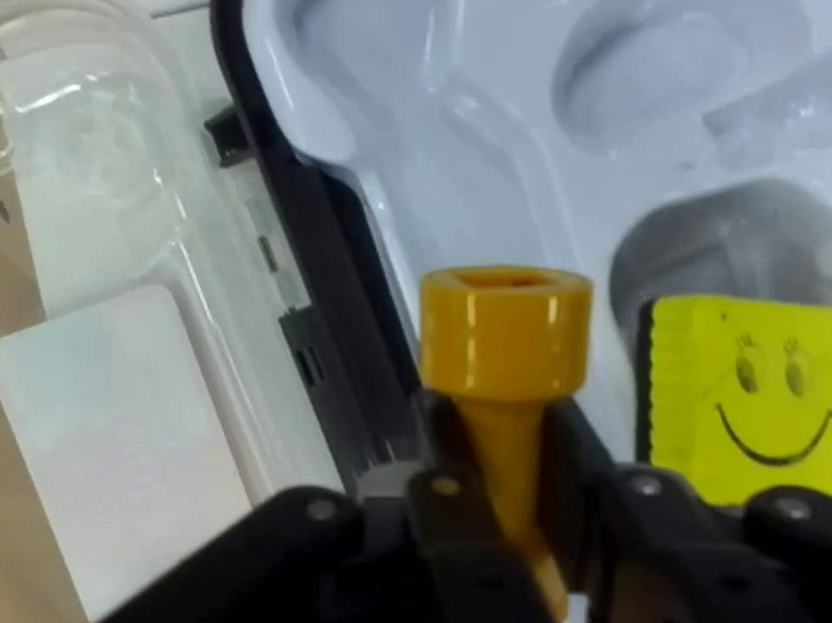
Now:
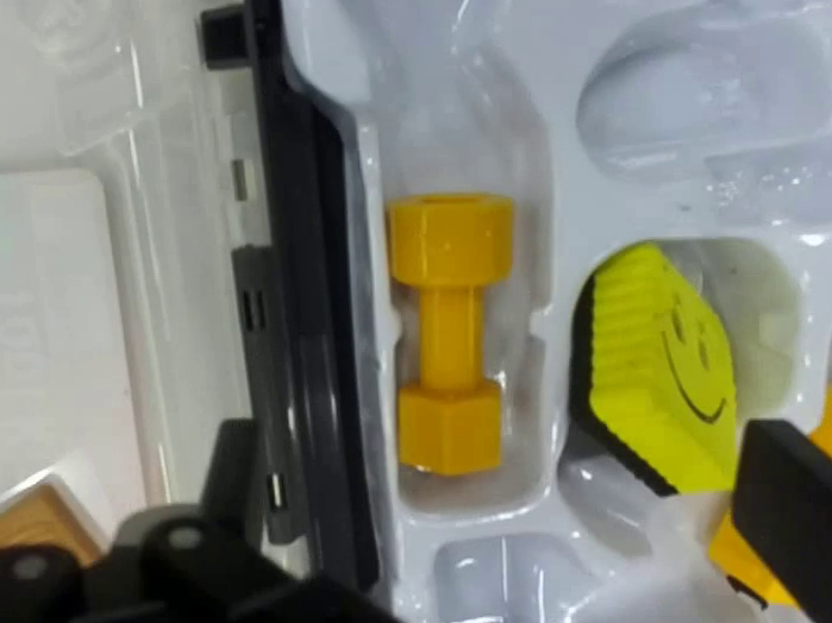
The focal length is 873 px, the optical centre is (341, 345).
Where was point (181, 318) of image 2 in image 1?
[265, 393]
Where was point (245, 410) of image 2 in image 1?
[342, 465]
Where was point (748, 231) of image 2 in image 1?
[763, 170]
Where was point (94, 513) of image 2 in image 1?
hidden
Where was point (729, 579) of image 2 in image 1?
out of view
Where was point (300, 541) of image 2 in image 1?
hidden
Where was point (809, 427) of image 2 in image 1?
out of view
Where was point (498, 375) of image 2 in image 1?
hidden
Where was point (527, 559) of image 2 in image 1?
hidden
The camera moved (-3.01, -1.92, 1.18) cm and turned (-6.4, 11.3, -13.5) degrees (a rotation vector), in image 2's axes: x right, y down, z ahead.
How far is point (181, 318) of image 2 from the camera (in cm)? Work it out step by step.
In image 1: (265, 393)
Lens distortion: small
Corrected for the turn = (265, 393) rotated by (6.4, -11.3, 13.5) degrees = (89, 255)
Parallax in x = 89 - 181 = -92 px
Pixels from centre = 89 - 341 = -252 px
Depth = (focal length · move right - pixels from centre · move ahead) / parallax = (873 · (-3.01) - (-252) · 1.18) / (-92) = (-2627.73 - (-297.36)) / (-92) = -2330.37 / (-92) = 25.3 cm
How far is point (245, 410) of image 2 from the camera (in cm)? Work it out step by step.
In image 1: (342, 465)
Lens distortion: small
Corrected for the turn = (342, 465) rotated by (6.4, -11.3, 13.5) degrees = (153, 345)
Parallax in x = 153 - 245 = -92 px
Pixels from centre = 153 - 341 = -188 px
Depth = (focal length · move right - pixels from centre · move ahead) / parallax = (873 · (-3.01) - (-188) · 1.18) / (-92) = (-2627.73 - (-221.84)) / (-92) = -2405.89 / (-92) = 26.2 cm
